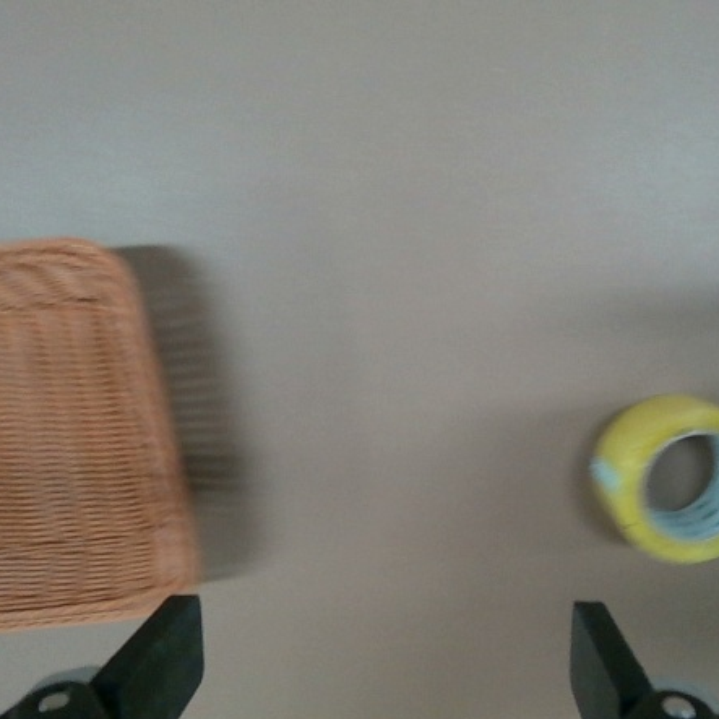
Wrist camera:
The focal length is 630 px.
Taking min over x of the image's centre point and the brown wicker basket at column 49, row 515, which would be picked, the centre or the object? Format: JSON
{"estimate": "the object"}
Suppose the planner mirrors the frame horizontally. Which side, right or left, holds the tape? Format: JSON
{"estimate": "left"}
